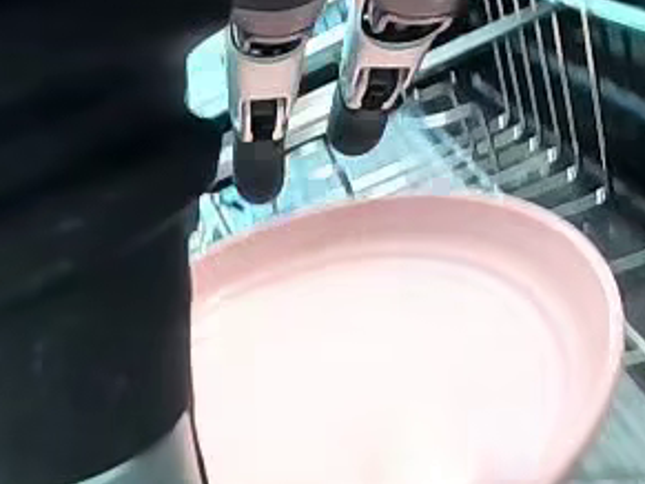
1. How far away from the viewer does the point at x=439, y=318 sit? (in millimetres) A rough figure will do. Number only.
229
2. Need depth of the point at x=3, y=449 from the camera. (in millimetres) A rough figure will do. Number only.
56
3. Taking the point at x=134, y=429 as the closer one, how much farther is the point at x=280, y=54? (in millimetres) A rough figure will do. Number only.
141
4. Depth to the point at x=513, y=236, please. (in millimetres) A rough figure will do. Number only.
225
5. Is the separation between the point at x=49, y=474 and the camera under 40 millimeters?
No
6. For the log: distance between the point at x=513, y=236 and the point at x=3, y=449? (in millimetres) A rough figure will do. Number only.
190
7. Estimate the camera's range to the point at x=533, y=232. (in millimetres) A rough figure will do. Number only.
219
